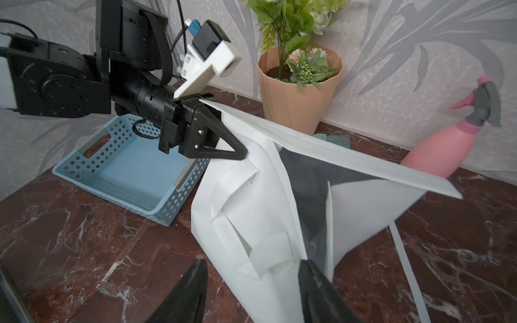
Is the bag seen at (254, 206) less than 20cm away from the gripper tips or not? Yep.
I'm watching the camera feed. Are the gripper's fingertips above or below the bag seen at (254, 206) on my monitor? Below.
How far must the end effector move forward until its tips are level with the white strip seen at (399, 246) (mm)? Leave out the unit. 189
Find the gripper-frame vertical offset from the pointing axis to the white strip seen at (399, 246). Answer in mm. down: 205
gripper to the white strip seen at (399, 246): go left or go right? right
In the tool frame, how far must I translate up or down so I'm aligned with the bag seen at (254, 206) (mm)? down: 66
